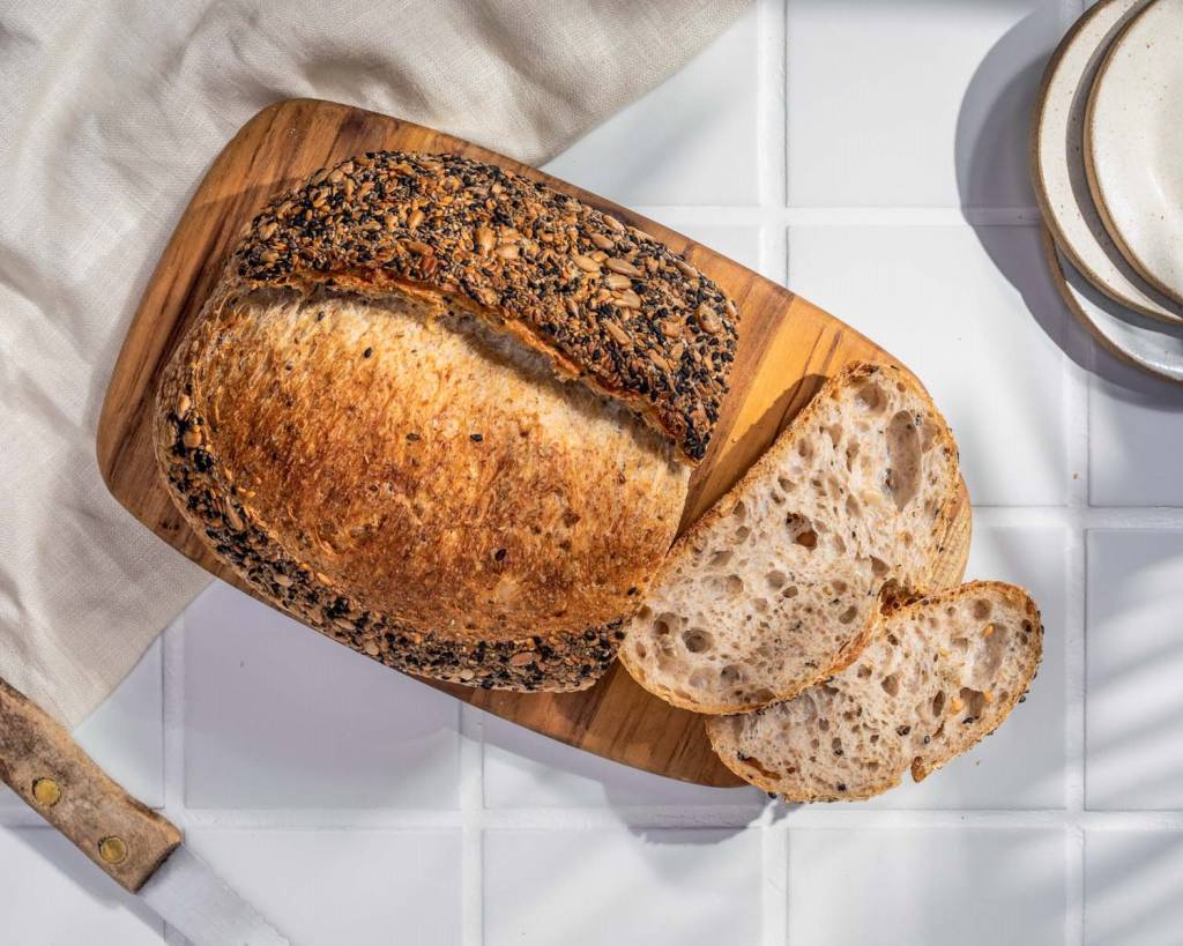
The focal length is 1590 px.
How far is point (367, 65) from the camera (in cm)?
53.6
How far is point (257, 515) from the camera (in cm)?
48.0
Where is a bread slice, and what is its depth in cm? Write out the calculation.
Position in the image: (802, 550)
Endpoints: (666, 699), (932, 403)
Apparent span = √((932 − 666)² + (699 − 403)²) = 398 px
True span ≈ 13.1 cm
Depth = focal length × true span / apparent span = 1590 × 13.1 / 398 = 52.3 cm
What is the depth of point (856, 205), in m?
0.564
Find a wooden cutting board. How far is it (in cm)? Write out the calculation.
Position in the image: (737, 442)
Endpoints: (169, 247), (955, 579)
Apparent span = √((955 − 169)² + (579 − 247)²) = 853 px
True span ≈ 28.3 cm
Depth = focal length × true span / apparent span = 1590 × 28.3 / 853 = 52.8 cm
